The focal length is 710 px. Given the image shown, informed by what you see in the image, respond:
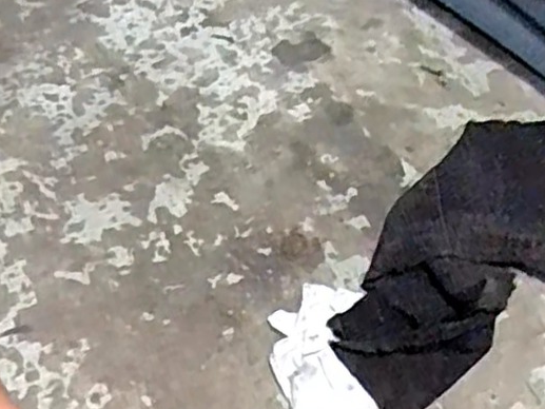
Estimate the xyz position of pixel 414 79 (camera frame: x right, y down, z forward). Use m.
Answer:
(0.143, -0.126, 0.717)

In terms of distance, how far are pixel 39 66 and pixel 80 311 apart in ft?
0.91

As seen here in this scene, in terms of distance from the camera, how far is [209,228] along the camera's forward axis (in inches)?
23.56

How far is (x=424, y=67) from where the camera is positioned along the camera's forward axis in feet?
2.38

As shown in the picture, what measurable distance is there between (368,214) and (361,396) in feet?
0.53

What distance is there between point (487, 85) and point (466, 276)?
0.24 meters

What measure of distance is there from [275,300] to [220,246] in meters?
0.07

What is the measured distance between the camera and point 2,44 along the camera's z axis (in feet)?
2.33

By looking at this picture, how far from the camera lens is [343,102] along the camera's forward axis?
695 mm

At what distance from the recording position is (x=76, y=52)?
712mm

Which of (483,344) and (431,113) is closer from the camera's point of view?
(483,344)

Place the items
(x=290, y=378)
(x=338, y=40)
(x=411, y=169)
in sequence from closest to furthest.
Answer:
(x=290, y=378) < (x=411, y=169) < (x=338, y=40)

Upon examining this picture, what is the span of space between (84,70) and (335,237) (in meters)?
0.30

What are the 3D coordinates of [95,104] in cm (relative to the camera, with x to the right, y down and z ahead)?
(-17.0, -9.6, 67.0)

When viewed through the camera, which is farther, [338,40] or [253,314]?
[338,40]

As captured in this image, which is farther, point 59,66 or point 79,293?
point 59,66

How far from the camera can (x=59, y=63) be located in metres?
0.70

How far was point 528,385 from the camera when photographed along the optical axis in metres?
0.54

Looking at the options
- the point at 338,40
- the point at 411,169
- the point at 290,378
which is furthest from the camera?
the point at 338,40

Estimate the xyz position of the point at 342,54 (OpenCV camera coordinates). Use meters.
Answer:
(0.072, -0.156, 0.732)

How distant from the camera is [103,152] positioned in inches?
25.31

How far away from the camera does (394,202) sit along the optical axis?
0.62m

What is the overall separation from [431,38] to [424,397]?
39.7 cm
